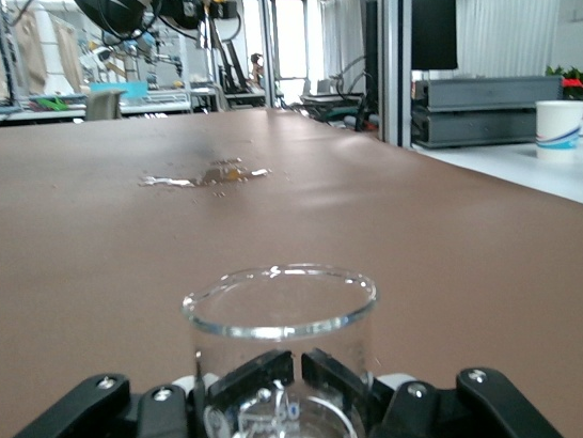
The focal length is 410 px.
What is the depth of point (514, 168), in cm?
59.1
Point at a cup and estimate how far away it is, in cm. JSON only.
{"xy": [279, 328], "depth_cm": 9.5}
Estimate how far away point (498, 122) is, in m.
0.75
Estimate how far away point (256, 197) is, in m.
0.46
